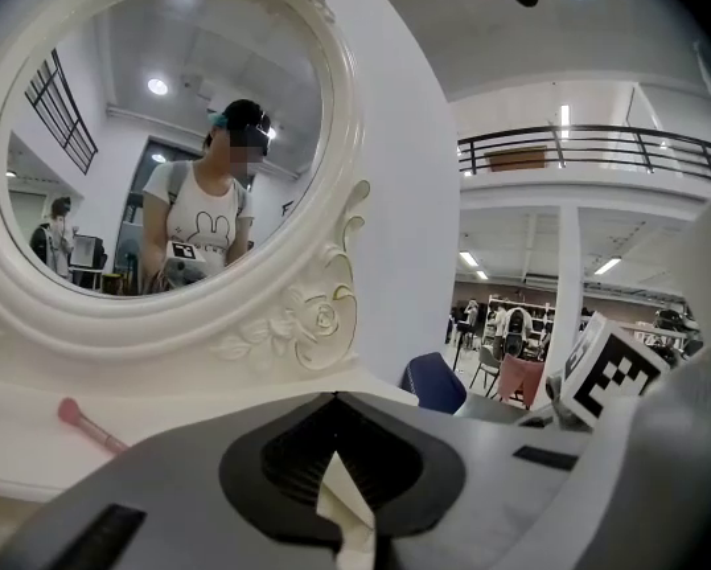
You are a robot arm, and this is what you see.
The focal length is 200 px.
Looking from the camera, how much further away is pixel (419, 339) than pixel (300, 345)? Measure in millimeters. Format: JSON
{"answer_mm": 389}
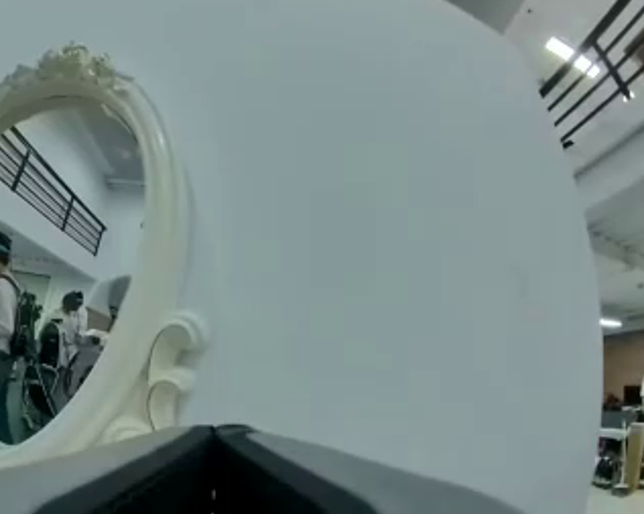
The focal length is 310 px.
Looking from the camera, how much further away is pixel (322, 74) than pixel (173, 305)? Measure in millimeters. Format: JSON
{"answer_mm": 200}
